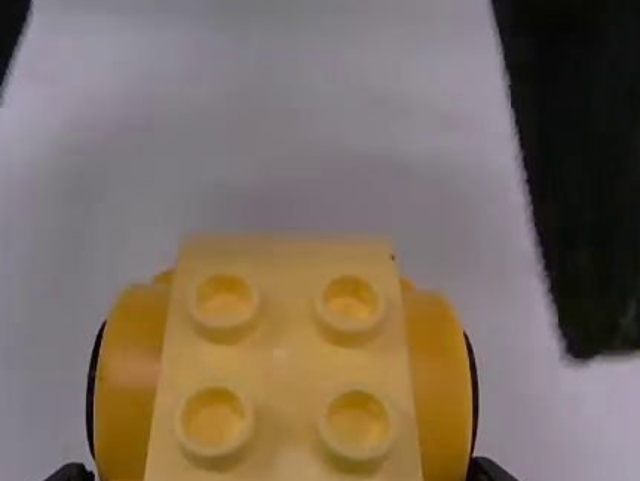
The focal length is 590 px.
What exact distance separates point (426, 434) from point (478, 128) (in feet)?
0.384

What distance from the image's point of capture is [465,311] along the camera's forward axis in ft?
0.442

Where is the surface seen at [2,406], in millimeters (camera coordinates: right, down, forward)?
(-64, 33, 110)

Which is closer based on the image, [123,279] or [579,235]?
[579,235]

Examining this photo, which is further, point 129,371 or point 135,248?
point 135,248

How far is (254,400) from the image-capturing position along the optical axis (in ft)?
0.246

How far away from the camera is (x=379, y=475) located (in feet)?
0.230

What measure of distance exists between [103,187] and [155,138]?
0.077 ft

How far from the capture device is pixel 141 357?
85mm

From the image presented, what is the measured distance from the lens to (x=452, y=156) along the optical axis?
171mm

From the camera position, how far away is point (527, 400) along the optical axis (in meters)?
0.121

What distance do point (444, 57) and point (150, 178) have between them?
4.33 inches

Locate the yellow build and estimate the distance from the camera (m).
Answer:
[282, 365], 0.078 m

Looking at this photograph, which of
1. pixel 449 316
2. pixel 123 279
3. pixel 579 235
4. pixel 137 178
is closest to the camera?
pixel 579 235

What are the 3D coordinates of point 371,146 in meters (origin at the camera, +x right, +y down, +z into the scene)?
(0.015, -0.027, 0.171)

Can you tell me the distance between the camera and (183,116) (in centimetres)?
17.4

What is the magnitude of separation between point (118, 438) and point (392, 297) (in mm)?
46

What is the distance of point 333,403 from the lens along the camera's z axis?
0.240ft
